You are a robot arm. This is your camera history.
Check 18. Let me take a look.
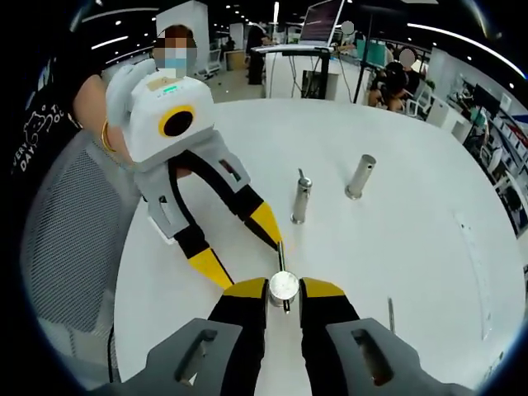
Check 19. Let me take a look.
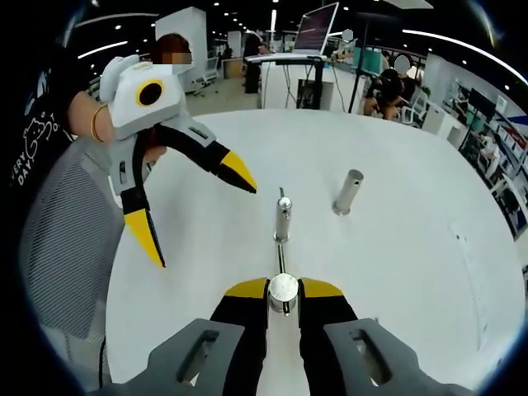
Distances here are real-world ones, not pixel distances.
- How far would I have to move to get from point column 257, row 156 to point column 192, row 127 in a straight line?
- 15.6cm
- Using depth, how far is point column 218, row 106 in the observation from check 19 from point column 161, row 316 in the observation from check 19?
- 311.5cm
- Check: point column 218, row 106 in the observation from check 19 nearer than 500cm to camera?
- yes
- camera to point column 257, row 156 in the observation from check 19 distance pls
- 30.7cm
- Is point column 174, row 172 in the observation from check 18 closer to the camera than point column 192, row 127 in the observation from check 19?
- yes
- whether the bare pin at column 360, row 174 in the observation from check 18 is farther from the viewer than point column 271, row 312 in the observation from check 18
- yes
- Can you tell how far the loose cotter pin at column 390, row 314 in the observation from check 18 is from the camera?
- 13.0cm
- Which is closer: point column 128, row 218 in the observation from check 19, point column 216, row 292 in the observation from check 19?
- point column 128, row 218 in the observation from check 19
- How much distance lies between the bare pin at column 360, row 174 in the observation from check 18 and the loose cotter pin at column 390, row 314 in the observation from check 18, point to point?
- 17.1cm
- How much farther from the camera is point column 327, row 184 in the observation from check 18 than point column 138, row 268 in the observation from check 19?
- 8.1cm
